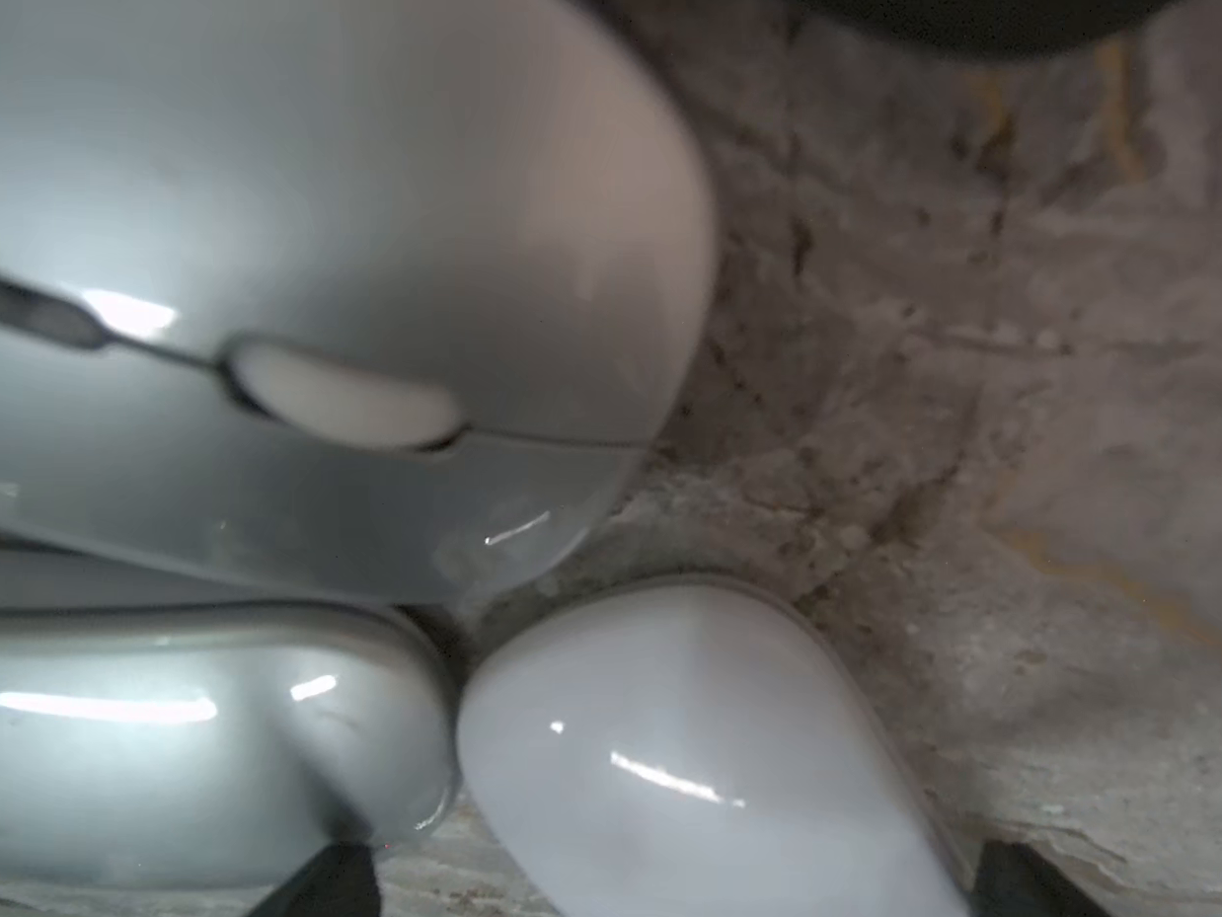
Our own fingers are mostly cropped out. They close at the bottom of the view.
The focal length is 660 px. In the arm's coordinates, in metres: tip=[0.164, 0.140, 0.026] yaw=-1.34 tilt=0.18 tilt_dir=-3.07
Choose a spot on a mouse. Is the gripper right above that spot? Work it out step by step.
Mouse: pixel (247, 215)
Going straight down, the gripper lands at: (689, 745)
Error right in the picture ≈ -0.027 m
Error up in the picture ≈ 0.086 m
Picture right, in the arm's axes = (cos(yaw), sin(yaw)) = (cos(-1.34), sin(-1.34)) = (0.229, -0.973)
Picture up, in the arm's axes = (-sin(yaw), cos(yaw)) = (0.973, 0.229)
Move = error right · picture right + error up · picture up = -0.027 · (0.229, -0.973) + 0.086 · (0.973, 0.229) = (0.077, 0.046) m
New position = tip + move = (0.164, 0.140) + (0.077, 0.046) = (0.241, 0.186) m
Length of the move = √(0.077² + 0.046²) = 0.090 m
Lined up (within 0.02 m)? 0.090 ≥ 0.02, so no
